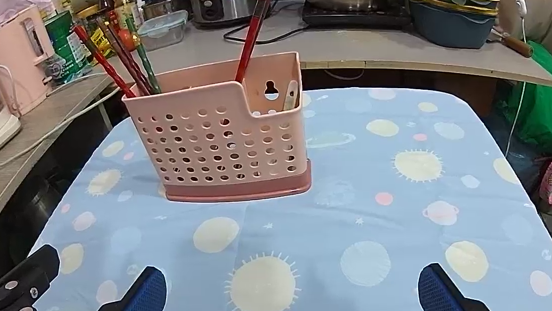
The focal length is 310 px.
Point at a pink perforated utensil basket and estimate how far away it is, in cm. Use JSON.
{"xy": [213, 138], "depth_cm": 30.7}
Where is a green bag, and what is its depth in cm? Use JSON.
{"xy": [551, 120], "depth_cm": 63.0}
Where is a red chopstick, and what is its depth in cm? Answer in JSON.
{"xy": [98, 57], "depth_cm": 25.7}
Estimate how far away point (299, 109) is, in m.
0.29
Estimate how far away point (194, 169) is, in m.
0.34
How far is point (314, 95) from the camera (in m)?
0.53
